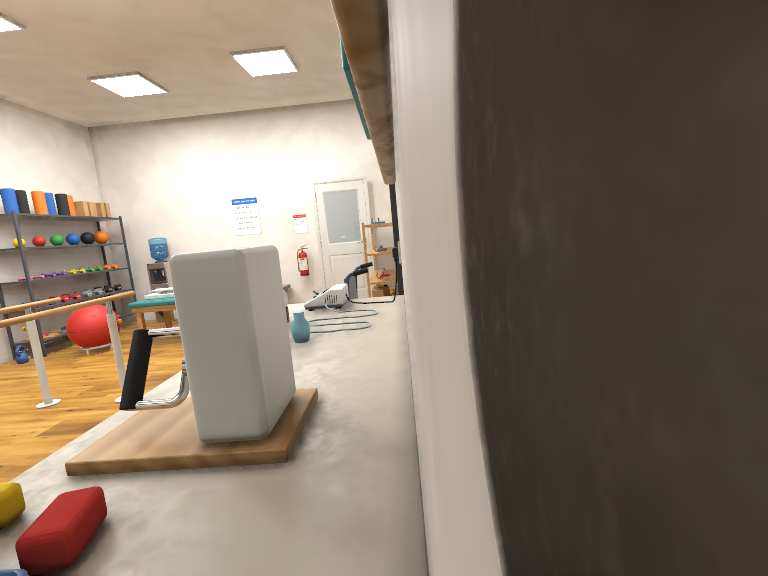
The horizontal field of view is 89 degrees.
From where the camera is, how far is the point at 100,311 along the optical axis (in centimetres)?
475.6

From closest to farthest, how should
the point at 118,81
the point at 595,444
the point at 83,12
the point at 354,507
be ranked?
the point at 595,444, the point at 354,507, the point at 83,12, the point at 118,81

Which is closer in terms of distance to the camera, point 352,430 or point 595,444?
point 595,444

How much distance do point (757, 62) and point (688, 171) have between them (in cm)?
4.3

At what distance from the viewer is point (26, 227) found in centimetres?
514.0

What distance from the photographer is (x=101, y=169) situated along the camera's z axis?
641.8 cm

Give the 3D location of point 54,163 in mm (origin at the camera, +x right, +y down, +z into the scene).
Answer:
(-4774, -1804, 5647)

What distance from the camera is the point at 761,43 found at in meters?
0.127

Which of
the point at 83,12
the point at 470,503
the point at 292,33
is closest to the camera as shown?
the point at 470,503

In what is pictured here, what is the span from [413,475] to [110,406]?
3.421 metres

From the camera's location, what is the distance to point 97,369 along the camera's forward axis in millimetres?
4054

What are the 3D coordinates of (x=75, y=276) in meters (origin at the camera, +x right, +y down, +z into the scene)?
(-4.629, -0.173, 5.847)

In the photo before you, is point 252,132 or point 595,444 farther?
point 252,132

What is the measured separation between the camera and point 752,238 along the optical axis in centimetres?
13.6

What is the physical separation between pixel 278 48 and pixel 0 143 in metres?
3.799

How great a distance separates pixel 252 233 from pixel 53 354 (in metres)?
3.063

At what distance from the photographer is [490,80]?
1.508ft

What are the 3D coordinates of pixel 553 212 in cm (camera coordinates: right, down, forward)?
(13.4, -6.0, 30.7)

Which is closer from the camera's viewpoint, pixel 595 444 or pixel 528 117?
pixel 595 444

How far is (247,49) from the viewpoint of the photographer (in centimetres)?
427.0

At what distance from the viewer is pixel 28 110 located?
5.308 meters

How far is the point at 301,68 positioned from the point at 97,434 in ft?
17.075

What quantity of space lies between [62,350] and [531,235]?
21.109 ft
